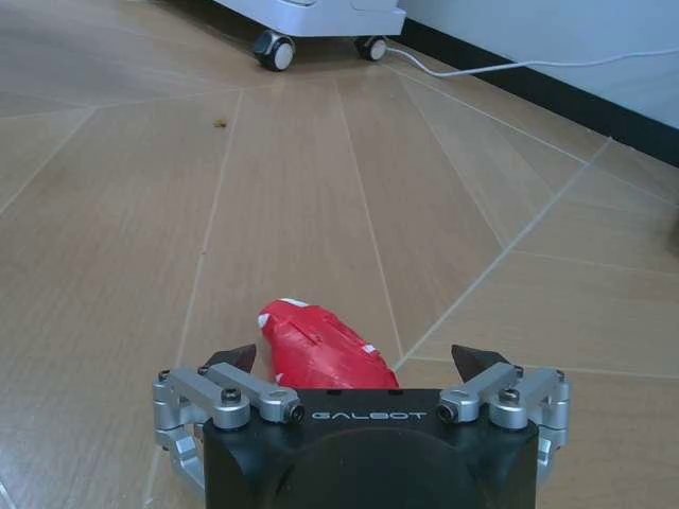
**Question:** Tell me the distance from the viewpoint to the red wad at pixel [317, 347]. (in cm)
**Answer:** 22.2 cm

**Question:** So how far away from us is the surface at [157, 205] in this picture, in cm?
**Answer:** 33.6 cm

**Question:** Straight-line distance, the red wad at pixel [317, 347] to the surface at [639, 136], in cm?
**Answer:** 88.4 cm

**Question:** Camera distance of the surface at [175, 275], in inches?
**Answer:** 11.2 in

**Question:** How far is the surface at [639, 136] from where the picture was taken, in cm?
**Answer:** 80.0 cm

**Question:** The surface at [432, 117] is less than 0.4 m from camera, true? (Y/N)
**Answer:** N

